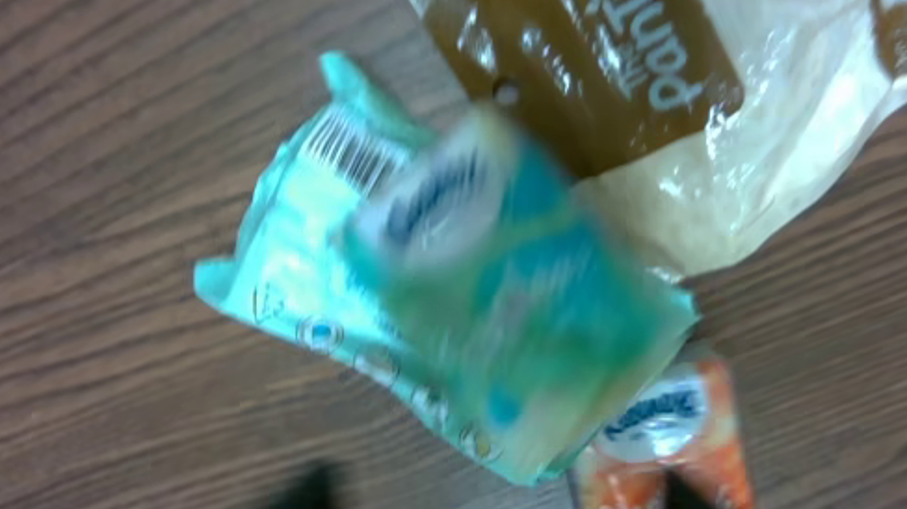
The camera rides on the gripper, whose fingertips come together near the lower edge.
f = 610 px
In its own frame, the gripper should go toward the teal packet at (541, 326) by 0.8 centimeters right and 0.7 centimeters up.
